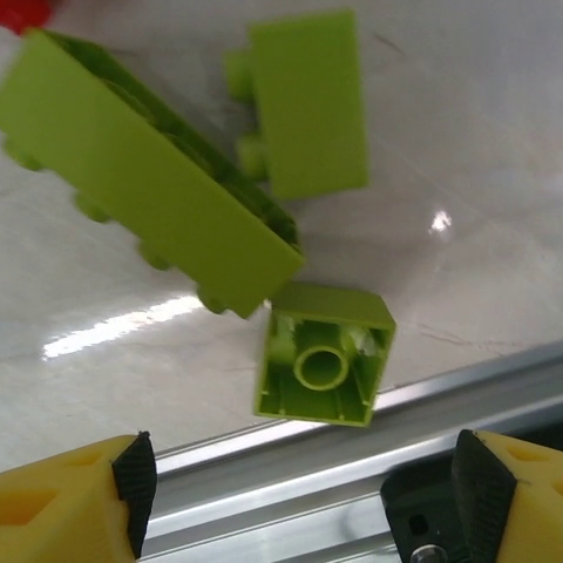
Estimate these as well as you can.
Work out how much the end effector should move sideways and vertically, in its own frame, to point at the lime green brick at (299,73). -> left 0.1 cm; up 7.0 cm
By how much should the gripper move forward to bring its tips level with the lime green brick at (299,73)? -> around 2.1 cm
